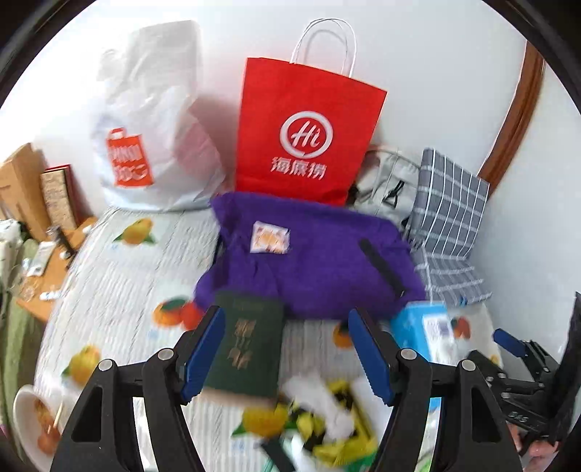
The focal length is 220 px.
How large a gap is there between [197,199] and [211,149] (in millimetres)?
92

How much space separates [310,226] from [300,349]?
8.89 inches

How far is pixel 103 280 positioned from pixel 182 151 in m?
0.230

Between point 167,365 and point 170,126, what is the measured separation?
287mm

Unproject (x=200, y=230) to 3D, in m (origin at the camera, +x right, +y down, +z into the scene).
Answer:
(-0.147, -0.036, 0.358)

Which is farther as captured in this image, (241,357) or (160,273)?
(160,273)

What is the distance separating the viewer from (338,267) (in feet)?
1.196

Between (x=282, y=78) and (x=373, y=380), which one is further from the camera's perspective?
(x=282, y=78)

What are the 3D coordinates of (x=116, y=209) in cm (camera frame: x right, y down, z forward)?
(-34.0, -8.5, 34.5)

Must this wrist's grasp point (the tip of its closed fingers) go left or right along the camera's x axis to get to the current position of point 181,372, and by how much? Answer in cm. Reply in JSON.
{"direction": "left", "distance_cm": 3.7}

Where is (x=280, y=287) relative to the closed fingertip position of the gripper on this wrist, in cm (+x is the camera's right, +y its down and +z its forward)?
(-0.9, 1.4, 18.4)

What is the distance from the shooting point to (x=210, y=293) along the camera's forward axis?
0.834 feet

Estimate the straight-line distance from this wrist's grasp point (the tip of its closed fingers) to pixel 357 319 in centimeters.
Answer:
4.5

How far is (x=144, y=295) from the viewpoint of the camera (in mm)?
265

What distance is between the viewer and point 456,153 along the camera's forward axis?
0.452 m

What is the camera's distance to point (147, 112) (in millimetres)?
204

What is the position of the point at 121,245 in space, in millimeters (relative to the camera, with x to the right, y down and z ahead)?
(-279, -12, 301)

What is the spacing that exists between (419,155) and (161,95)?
466mm

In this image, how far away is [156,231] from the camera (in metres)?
0.334

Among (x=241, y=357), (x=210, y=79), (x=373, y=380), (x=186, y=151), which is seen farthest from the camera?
(x=210, y=79)

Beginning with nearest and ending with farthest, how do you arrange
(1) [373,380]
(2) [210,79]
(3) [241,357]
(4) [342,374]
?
(1) [373,380] → (3) [241,357] → (4) [342,374] → (2) [210,79]

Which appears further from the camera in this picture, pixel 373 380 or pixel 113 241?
pixel 113 241

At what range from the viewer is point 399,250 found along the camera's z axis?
387 mm

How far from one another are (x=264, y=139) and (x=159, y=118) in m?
0.176

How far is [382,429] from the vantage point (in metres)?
0.174

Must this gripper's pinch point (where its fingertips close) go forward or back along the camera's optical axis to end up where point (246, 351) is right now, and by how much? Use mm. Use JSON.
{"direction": "forward", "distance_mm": 65}

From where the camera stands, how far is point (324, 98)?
28.0 centimetres
